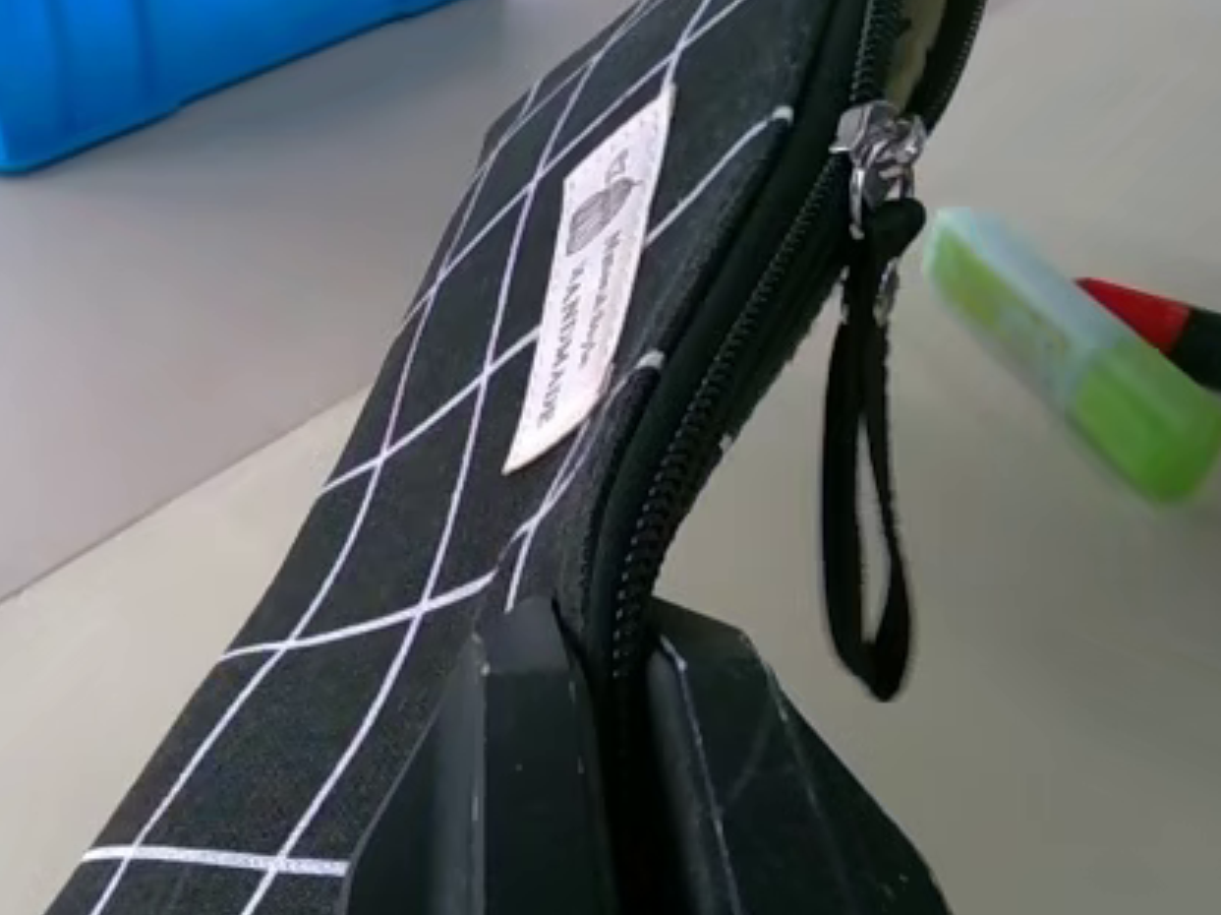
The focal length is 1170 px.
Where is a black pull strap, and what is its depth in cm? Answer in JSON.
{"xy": [862, 320], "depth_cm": 10.5}
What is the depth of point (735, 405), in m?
0.094
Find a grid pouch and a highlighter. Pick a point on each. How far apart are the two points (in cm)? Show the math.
Grid pouch: pixel (697, 154), depth: about 13.4 cm
Highlighter: pixel (1131, 405), depth: about 25.8 cm
Offset across the image: about 11.8 cm
Depth offset = 25.8 - 13.4 = 12.4 cm
Distance = sqrt(offset across the image^2 + depth offset^2) = sqrt(11.8^2 + 12.4^2) = 17.1 cm
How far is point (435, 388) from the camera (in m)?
0.192
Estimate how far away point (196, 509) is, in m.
0.250
